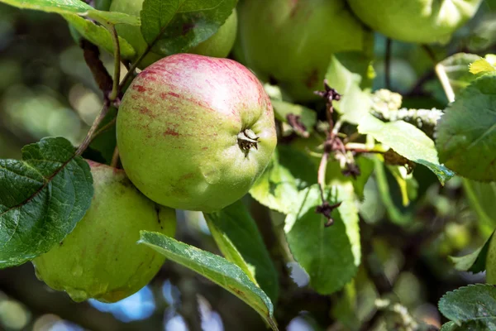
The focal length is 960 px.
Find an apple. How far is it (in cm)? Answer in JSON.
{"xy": [196, 131], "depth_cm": 42.5}
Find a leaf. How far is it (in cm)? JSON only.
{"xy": [324, 242], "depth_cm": 50.9}
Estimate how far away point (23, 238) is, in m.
0.431
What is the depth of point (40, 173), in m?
0.448
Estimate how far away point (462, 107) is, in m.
0.407
